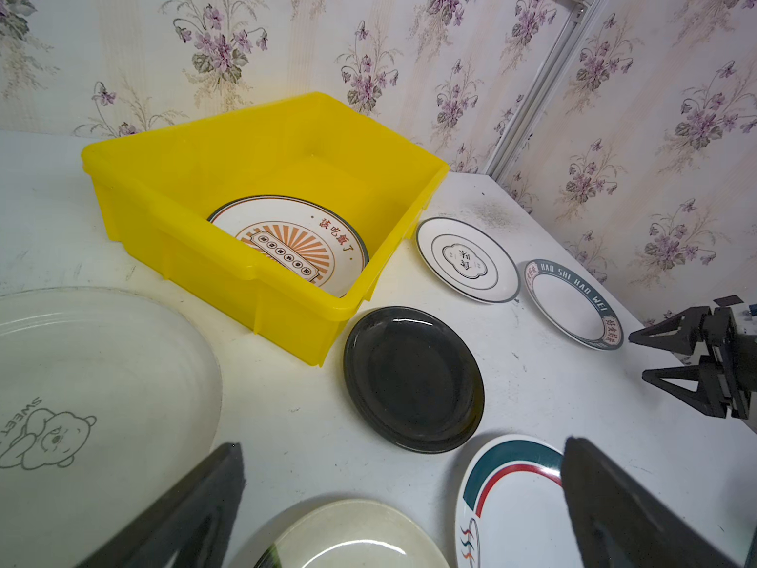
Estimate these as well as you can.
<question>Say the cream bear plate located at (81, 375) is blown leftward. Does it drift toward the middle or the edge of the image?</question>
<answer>The edge.</answer>
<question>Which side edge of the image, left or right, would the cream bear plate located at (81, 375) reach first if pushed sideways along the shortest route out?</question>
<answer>Left.</answer>
